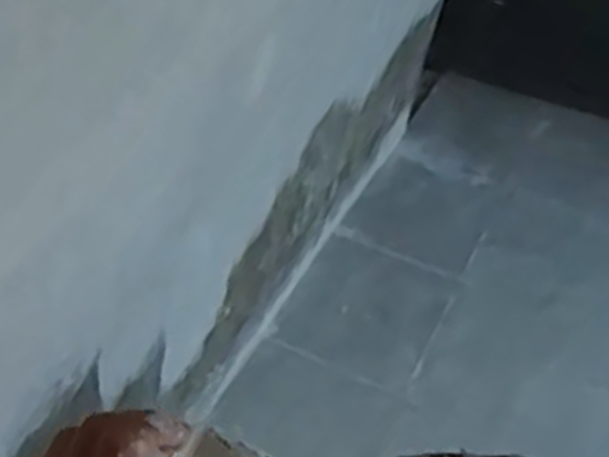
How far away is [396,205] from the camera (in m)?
2.237

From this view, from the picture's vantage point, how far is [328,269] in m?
2.067

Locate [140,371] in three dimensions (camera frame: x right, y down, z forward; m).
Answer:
(-0.228, 0.199, 1.296)

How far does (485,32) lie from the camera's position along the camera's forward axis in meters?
2.494

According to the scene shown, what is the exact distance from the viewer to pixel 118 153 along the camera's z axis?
92.9cm

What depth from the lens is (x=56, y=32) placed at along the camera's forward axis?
73.0 centimetres

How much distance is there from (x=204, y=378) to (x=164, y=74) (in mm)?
773

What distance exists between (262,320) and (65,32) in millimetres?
1178

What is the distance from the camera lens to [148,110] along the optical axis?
966 mm

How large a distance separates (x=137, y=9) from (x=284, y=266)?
105.5cm

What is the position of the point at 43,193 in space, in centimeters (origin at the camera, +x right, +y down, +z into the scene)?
(-23.1, -3.2, 81.6)

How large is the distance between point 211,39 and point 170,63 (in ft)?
0.319

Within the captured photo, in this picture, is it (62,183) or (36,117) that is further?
(62,183)

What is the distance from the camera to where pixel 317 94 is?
1588 millimetres

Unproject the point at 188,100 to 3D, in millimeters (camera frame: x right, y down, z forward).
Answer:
(-132, -144, 1067)

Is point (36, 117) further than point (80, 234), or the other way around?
point (80, 234)

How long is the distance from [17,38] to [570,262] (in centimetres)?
180.3

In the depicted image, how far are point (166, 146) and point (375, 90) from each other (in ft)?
3.254

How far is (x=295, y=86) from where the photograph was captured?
4.747 ft

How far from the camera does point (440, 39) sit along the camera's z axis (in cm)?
251.5
